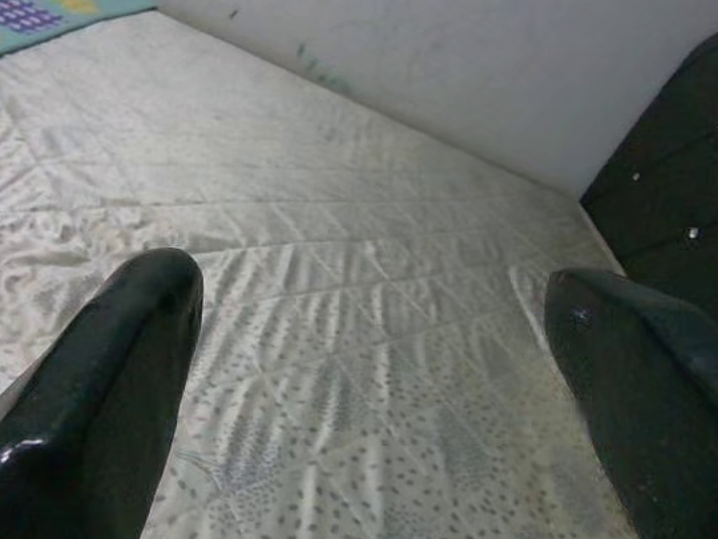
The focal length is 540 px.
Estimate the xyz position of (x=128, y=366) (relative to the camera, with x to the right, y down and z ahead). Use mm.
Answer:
(-29, 12, 67)

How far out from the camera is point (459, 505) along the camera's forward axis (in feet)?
1.782

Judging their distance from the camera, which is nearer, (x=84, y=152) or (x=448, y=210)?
(x=84, y=152)

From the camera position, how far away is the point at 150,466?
3.07 inches

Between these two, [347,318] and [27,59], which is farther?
[27,59]

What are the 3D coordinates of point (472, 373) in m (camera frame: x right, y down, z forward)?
(0.150, 0.136, 0.721)

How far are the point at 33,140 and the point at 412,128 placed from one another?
966 millimetres

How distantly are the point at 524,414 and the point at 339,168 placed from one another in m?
0.563

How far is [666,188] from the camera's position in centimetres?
120.0

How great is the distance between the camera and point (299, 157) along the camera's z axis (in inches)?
39.17

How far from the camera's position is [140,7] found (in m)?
1.242

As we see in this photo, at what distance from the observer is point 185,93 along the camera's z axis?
100.0cm

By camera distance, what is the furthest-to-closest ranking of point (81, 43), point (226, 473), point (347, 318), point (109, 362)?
point (81, 43) → point (347, 318) → point (226, 473) → point (109, 362)

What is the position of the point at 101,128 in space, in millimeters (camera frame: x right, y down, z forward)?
(-388, -213, 788)

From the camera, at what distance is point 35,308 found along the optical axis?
50.2 centimetres

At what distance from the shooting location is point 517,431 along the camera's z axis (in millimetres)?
671

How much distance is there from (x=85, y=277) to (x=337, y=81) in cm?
100.7

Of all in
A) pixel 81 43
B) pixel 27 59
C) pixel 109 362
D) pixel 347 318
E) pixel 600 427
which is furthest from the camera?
pixel 81 43

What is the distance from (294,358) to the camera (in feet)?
1.950

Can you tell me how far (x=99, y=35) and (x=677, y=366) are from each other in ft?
3.995

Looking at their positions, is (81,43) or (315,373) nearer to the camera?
(315,373)

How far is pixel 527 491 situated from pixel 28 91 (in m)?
0.874

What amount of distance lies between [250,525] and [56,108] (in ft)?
2.202
